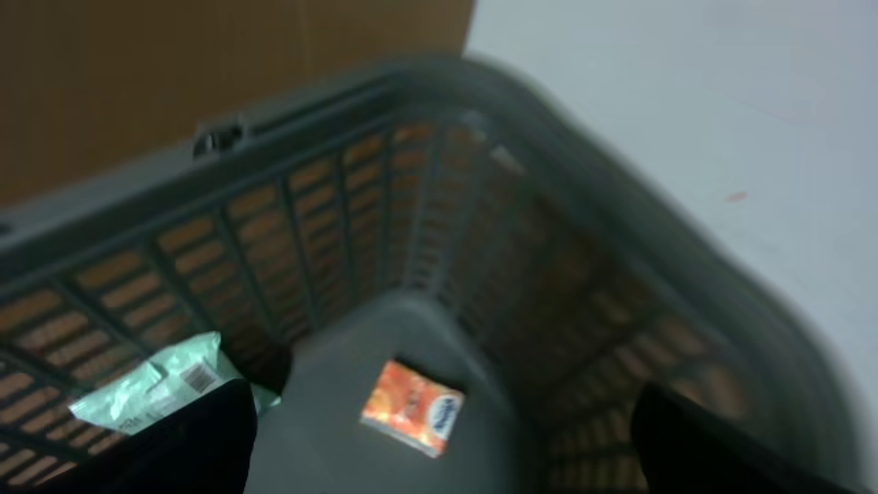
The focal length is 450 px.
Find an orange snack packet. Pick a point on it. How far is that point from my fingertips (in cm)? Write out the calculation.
Where the fingertips would meet: at (437, 405), depth ~ 9.5 cm
Orange snack packet: at (413, 406), depth ~ 38.5 cm
Forward = object depth - fingertip depth = 38.5 - 9.5 = 29.0 cm
Right of the fingertips ~ -2.4 cm
Down from the fingertips ~ 10.4 cm
Total distance = sqrt(forward**2 + right**2 + down**2) = sqrt(29.0**2 + (-2.4)**2 + 10.4**2) = 30.9 cm
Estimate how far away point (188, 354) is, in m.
0.276
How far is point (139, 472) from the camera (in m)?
0.062
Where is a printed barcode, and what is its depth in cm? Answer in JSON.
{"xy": [199, 378], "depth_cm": 28.3}
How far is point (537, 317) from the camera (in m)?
0.323
